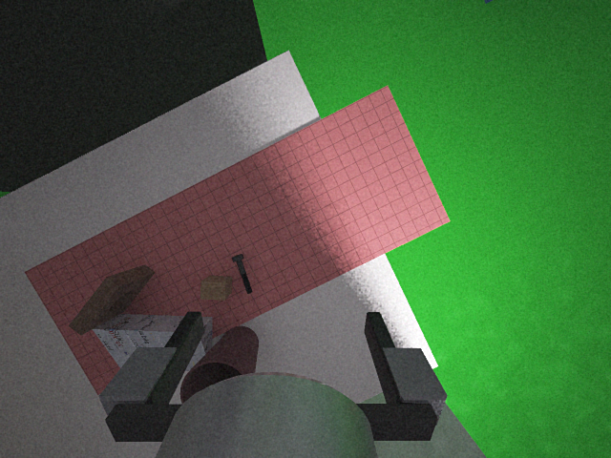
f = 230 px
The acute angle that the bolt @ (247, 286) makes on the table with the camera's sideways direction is 72 deg.
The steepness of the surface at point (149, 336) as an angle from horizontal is 27 deg.
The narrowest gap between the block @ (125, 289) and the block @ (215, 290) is 0.09 m.
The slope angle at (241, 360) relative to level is 83 deg.
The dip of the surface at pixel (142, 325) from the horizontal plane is 89 deg.
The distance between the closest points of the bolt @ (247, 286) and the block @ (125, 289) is 0.14 m.
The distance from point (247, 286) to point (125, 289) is 0.17 m.
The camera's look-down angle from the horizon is 86 deg.
